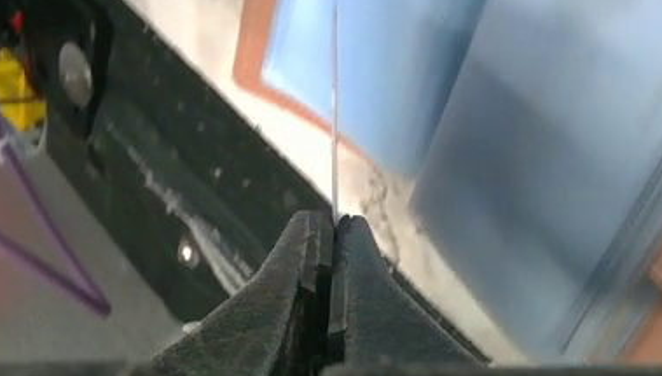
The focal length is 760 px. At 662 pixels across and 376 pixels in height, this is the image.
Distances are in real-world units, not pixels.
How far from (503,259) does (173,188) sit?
18.7cm

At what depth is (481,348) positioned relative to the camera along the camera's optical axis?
0.22 metres

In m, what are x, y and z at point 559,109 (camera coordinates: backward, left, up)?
(-0.153, -0.047, 0.016)

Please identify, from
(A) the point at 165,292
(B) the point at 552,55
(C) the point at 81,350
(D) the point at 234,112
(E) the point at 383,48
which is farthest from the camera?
(C) the point at 81,350

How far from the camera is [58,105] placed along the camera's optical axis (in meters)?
0.38

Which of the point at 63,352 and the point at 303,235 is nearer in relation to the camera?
the point at 303,235

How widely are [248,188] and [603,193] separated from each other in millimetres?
162

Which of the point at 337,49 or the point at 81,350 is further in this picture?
the point at 81,350

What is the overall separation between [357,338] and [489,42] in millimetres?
98

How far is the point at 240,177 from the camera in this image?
0.950ft

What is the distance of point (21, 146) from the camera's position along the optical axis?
0.45 m

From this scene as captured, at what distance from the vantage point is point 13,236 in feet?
1.66

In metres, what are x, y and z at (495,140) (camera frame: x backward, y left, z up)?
(-0.169, -0.037, 0.011)

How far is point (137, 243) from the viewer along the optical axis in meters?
0.37

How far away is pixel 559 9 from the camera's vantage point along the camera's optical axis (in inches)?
5.86

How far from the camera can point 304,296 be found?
10.3 centimetres

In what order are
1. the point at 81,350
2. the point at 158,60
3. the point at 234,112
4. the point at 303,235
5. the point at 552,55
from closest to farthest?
1. the point at 303,235
2. the point at 552,55
3. the point at 234,112
4. the point at 158,60
5. the point at 81,350

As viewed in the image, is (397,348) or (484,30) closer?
(397,348)

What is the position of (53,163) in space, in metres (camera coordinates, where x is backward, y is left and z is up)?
(-0.418, 0.150, 0.014)

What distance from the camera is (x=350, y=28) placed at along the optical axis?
0.671ft

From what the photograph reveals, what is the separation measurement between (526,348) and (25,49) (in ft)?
1.02

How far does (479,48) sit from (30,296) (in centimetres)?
43.0
